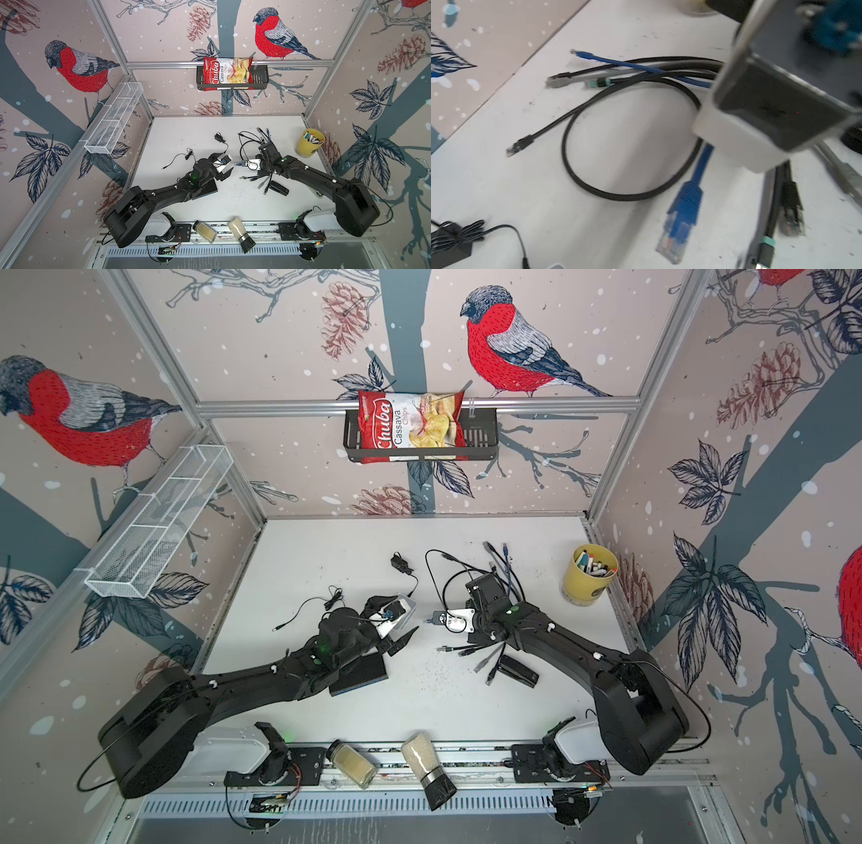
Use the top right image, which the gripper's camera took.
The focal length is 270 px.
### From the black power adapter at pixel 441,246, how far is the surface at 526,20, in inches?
20.0 in

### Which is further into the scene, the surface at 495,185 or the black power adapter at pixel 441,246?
the surface at 495,185

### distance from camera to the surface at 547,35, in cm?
63.5 cm

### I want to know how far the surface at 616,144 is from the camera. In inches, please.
13.3 in

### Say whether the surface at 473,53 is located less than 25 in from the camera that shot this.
yes

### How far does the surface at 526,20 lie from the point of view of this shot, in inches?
22.8 in

